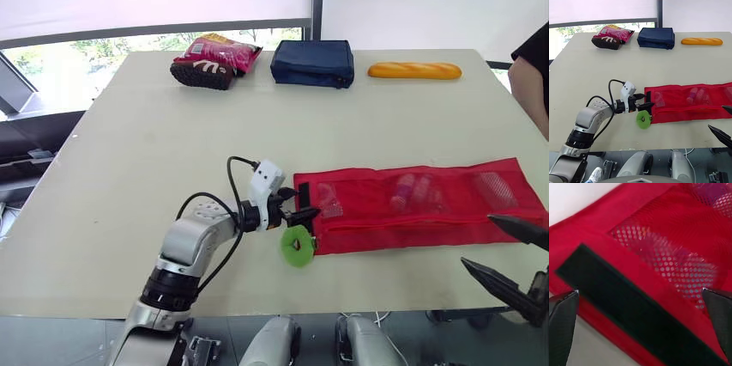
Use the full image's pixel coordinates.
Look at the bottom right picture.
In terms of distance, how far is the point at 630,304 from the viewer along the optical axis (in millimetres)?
103

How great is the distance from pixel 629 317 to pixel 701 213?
0.429 ft

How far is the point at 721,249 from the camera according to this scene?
158 mm

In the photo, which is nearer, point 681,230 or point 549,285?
point 549,285

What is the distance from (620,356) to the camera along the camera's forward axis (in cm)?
10.1

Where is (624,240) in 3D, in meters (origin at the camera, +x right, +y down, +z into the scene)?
(-0.012, -0.024, 0.128)

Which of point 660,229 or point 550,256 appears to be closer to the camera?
point 550,256

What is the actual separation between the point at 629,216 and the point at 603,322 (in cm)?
8.4

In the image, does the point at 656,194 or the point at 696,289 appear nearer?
the point at 696,289

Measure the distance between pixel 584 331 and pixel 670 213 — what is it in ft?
0.395

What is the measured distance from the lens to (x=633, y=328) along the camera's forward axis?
0.101m

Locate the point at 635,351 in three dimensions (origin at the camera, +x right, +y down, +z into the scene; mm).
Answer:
(-3, 43, 101)

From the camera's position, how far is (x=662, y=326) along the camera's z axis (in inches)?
3.98

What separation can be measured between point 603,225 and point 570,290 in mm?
54

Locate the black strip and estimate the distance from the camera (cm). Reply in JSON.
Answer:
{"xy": [628, 319], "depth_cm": 10.1}

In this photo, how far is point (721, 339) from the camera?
0.280ft

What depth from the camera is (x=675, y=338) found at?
100 mm

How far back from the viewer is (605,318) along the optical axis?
0.332 ft
